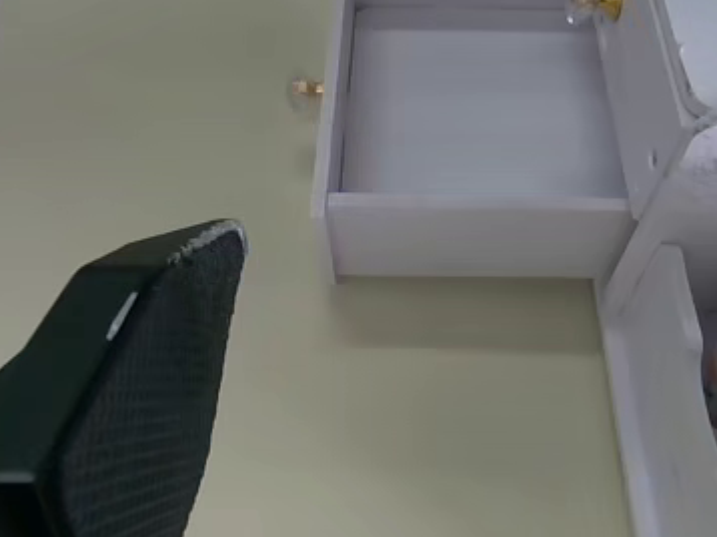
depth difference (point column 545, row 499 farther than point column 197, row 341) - 186 mm
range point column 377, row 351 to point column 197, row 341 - 212 mm
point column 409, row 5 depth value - 356 mm
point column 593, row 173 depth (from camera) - 312 mm
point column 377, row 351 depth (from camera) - 297 mm
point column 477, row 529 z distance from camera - 268 mm
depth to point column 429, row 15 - 357 mm
